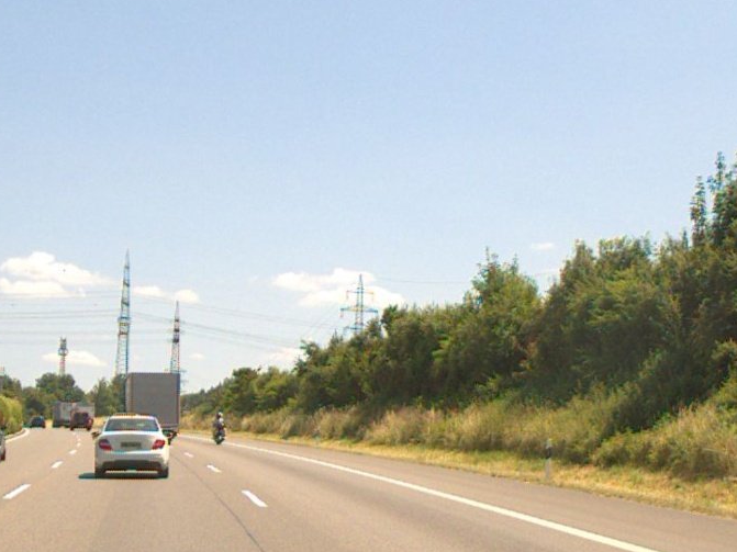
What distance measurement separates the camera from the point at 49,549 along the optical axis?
64.0ft

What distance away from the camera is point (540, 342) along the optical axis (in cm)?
7199

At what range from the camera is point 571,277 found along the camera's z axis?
229 ft

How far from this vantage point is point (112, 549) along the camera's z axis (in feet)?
64.6

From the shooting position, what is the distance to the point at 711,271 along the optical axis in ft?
170

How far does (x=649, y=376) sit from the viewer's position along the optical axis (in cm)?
5498

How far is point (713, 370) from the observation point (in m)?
48.7

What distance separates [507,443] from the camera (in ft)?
208

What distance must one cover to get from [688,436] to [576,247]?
25.4 meters

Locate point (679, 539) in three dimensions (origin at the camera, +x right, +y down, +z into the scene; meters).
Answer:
(4.04, 3.28, 23.26)

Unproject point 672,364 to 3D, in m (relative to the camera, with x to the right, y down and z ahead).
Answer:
(9.30, 2.62, 55.15)

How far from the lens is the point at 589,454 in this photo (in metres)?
51.8

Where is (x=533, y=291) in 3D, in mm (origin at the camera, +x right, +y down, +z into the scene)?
(7356, 681, 80376)
